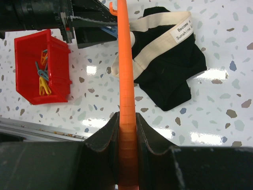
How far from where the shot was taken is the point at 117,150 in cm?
8.5

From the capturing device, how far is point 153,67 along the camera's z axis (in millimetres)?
356

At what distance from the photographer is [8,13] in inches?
8.95

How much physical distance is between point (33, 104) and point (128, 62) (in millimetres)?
434

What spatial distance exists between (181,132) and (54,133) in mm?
362

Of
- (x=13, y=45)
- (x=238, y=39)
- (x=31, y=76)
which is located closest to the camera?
(x=238, y=39)

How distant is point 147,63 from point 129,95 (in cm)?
26.7

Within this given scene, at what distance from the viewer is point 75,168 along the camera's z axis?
0.031 metres

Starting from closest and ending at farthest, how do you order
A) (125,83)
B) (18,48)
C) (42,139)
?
1. (125,83)
2. (18,48)
3. (42,139)

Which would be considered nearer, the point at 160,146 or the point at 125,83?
the point at 160,146

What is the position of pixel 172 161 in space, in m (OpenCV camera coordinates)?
(0.010, 0.015, 0.035)

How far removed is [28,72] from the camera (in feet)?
1.417

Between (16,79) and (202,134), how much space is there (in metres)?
0.477

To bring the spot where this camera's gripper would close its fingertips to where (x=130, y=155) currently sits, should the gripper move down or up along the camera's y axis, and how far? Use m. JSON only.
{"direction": "down", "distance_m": 0.018}

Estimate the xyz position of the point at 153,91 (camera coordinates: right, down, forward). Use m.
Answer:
(0.056, -0.013, 0.362)

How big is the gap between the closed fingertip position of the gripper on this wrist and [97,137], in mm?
64

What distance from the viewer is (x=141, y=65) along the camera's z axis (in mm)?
356

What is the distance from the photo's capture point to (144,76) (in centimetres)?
36.3

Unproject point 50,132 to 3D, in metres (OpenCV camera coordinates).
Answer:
(-0.237, 0.105, 0.465)

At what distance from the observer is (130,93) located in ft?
0.351

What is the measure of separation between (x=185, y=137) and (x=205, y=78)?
0.139 m

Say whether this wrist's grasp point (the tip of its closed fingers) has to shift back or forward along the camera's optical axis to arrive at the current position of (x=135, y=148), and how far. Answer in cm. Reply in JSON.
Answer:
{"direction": "back", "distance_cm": 5.0}

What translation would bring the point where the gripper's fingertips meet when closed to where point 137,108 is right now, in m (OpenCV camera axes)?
(0.022, 0.010, 0.236)

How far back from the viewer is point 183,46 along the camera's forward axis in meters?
0.327

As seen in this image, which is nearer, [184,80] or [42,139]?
[184,80]

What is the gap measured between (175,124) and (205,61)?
156 millimetres

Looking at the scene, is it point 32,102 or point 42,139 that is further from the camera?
point 42,139
